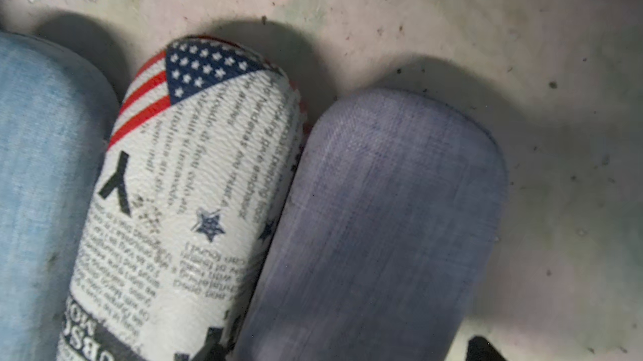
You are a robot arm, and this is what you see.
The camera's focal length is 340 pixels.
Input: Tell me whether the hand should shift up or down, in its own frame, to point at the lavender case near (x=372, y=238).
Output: up
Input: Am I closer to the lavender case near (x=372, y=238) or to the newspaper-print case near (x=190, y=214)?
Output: the lavender case
